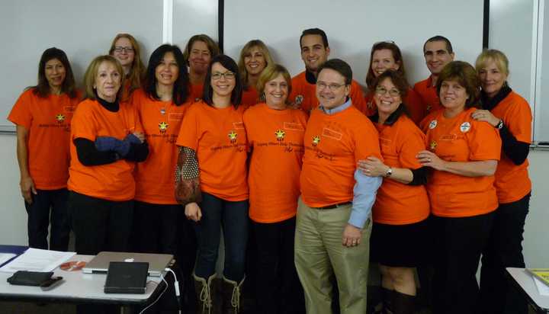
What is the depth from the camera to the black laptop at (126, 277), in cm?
161.4
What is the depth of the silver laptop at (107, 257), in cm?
183.9
